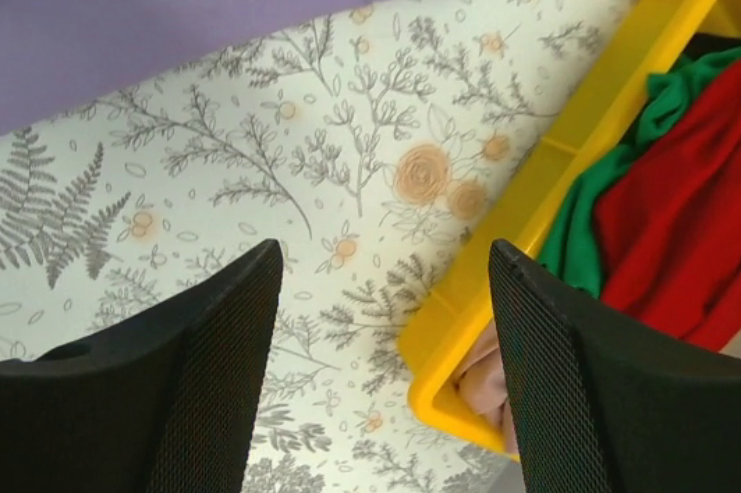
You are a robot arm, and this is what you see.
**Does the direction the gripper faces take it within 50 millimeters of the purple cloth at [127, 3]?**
No.

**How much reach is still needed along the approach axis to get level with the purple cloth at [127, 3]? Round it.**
14 centimeters.

